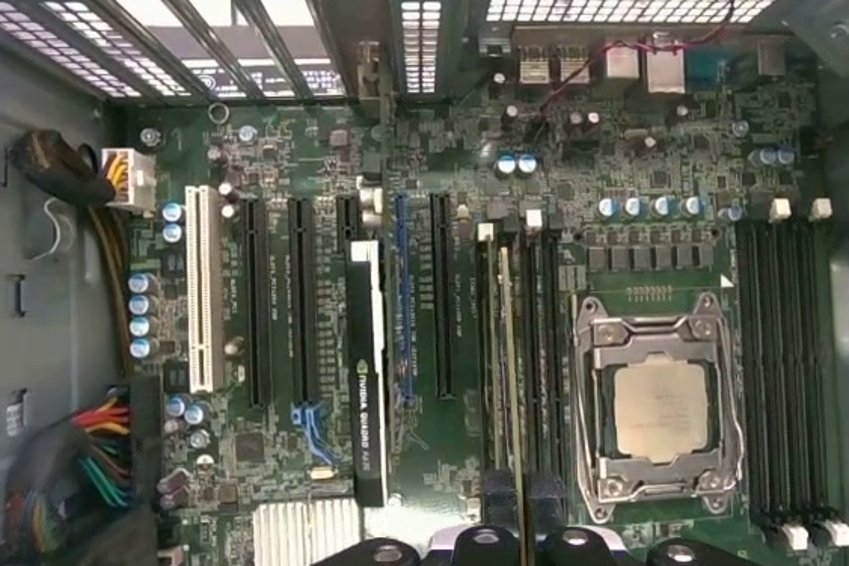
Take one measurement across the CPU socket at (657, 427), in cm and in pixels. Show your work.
Physical size ≈ 8.4 cm
Edges: (651, 315), (662, 499)
Apparent size = √((662 - 651)² + (499 - 315)²) = 184 px
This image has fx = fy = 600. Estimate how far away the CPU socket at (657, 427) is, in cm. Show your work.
Depth = focal length · physical size / apparent size = 600 · 8.4 / 184 = 27.4 cm
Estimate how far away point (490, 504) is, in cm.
14.1
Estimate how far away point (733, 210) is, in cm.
27.8
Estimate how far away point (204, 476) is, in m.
0.257
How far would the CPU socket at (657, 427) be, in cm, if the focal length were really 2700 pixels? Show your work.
Depth = focal length · physical size / apparent size = 2700 · 8.4 / 184 = 123.3 cm
